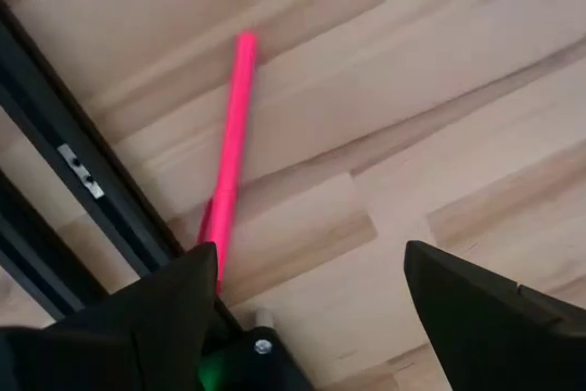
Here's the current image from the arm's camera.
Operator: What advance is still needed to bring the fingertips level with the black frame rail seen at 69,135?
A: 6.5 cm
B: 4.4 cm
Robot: A
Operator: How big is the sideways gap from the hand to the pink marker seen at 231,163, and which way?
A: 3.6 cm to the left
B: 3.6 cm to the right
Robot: A
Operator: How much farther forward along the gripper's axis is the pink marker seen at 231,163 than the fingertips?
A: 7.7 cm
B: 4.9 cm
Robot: A
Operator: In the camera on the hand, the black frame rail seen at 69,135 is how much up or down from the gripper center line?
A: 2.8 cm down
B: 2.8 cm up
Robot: B
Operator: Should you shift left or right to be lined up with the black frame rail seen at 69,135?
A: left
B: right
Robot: A
